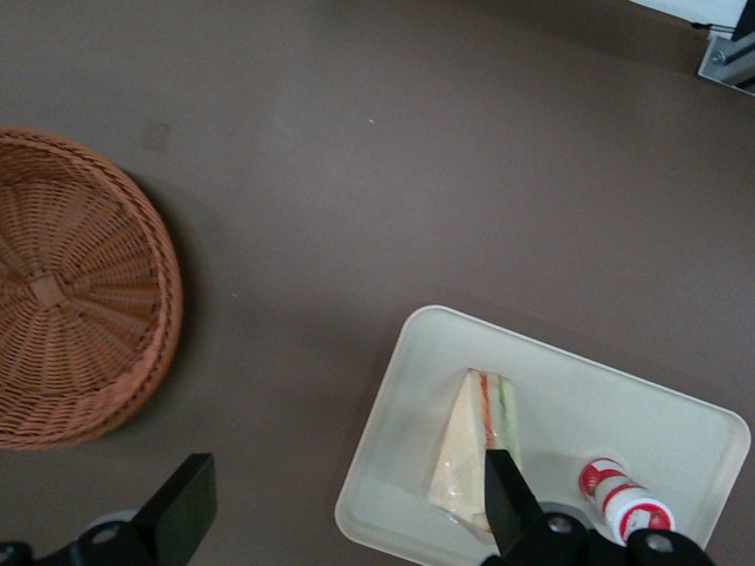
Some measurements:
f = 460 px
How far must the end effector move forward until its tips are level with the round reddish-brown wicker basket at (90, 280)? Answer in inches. 11.7 in
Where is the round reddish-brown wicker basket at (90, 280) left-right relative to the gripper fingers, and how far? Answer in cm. 27.5 cm left
